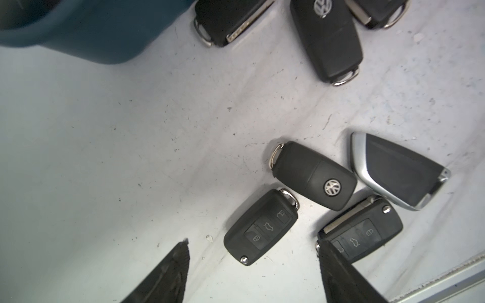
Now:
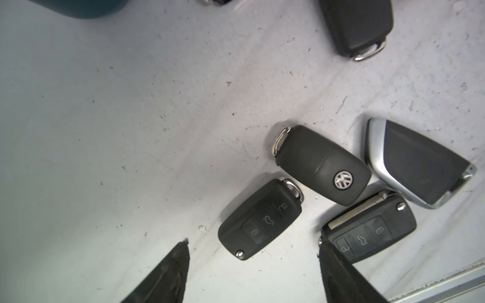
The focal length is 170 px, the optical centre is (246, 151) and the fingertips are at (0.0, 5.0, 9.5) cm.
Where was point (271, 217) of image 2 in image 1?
[271, 223]
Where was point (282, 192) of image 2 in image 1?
[280, 200]
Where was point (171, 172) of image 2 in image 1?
[181, 187]
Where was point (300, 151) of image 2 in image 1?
[293, 164]
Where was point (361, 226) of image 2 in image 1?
[352, 228]
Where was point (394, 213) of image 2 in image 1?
[381, 215]
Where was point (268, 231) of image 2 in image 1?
[268, 237]
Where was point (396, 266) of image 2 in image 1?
[391, 267]
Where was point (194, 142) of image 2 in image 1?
[201, 159]
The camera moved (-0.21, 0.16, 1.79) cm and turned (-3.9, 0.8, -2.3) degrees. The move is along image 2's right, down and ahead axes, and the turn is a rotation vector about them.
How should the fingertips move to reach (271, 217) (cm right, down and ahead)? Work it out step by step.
Match in image 1: (271, 223)
Lens distortion: small
Corrected for the turn = (271, 223) rotated by (3.9, -0.8, 2.3) degrees = (265, 210)
Shift in y = 210 − 217 = -7 px, too small to triangulate
Depth by eye ≈ 11.9 cm
Right of the camera ≈ 1.8 cm
Down from the camera ≈ 4.3 cm
From the fingertips = (right, down, depth) − fingertips = (1.8, 4.3, 11.9) − (0.0, 5.0, 9.5) = (1.8, -0.7, 2.4) cm
Is that point where the fingertips would close? no
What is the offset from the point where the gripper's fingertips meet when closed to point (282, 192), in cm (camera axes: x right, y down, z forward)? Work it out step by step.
Match in image 1: (280, 200)
Lens distortion: small
Corrected for the turn = (280, 200) rotated by (3.9, -0.8, 2.3) degrees = (275, 189)
Shift in x = 275 − 282 = -7 px, too small to triangulate
Depth by eye ≈ 11.8 cm
Right of the camera = (x − centre x) × depth ÷ focal length = (282 − 246) × 11.8 ÷ 170 = 2.5 cm
Down from the camera = (y − centre y) × depth ÷ focal length = (192 − 151) × 11.8 ÷ 170 = 2.8 cm
From the fingertips = (right, down, depth) − fingertips = (2.5, 2.8, 11.8) − (0.0, 5.0, 9.5) = (2.5, -2.2, 2.3) cm
Is that point where the fingertips would close? no
